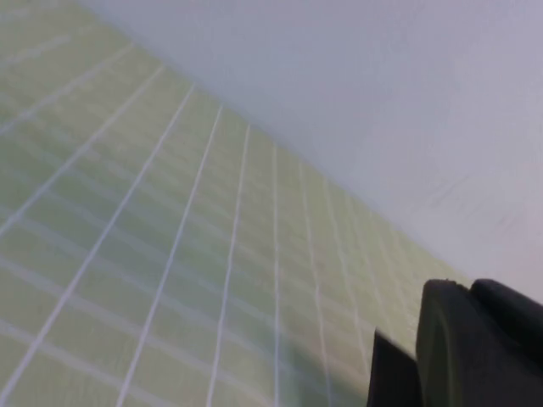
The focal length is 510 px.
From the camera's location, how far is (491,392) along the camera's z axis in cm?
6.9

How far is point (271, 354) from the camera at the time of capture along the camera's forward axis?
1.212ft

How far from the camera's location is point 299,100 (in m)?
0.750

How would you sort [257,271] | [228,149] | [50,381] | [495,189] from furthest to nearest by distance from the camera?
[495,189], [228,149], [257,271], [50,381]

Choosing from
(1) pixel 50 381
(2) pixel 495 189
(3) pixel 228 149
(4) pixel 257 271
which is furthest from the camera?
(2) pixel 495 189

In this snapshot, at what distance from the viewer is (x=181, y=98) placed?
65.3 centimetres

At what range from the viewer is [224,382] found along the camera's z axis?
0.316 m

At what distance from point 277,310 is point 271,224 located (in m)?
0.138

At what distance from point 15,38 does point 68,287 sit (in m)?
0.316

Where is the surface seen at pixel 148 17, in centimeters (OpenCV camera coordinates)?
(-16.4, -26.4, 70.4)

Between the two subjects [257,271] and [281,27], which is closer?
[257,271]

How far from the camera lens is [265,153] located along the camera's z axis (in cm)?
69.9

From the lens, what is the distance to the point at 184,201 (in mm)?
456

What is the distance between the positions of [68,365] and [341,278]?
1.127 feet

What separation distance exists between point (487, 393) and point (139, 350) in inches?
9.89

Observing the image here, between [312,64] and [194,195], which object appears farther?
[312,64]

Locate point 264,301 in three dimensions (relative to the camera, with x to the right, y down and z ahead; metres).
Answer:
(-0.003, 0.074, 0.414)

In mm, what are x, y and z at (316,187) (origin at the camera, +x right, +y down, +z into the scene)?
(70, -33, 735)

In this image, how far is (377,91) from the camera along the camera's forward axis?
28.93 inches

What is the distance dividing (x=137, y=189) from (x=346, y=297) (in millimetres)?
237

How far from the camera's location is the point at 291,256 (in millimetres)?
511

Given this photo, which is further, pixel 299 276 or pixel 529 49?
pixel 529 49
